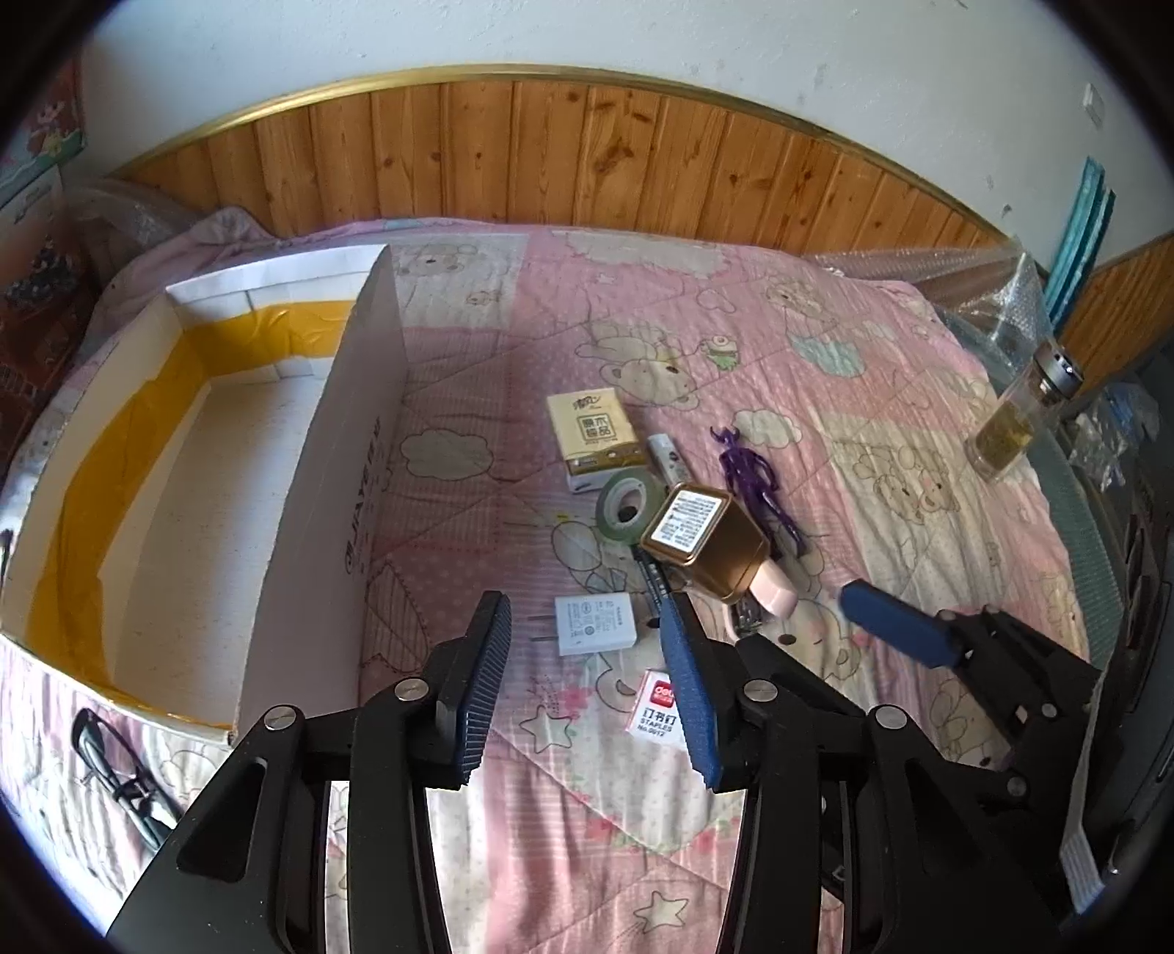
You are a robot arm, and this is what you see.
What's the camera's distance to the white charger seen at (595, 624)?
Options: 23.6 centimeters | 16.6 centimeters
23.6 centimeters
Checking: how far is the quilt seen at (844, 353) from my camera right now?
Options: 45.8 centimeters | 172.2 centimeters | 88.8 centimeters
45.8 centimeters
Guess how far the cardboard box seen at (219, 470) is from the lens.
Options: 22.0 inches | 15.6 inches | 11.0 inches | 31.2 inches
11.0 inches
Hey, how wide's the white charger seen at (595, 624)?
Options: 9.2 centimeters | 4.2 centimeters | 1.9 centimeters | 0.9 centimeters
4.2 centimeters
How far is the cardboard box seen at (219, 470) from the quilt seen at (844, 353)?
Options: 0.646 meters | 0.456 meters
0.646 meters
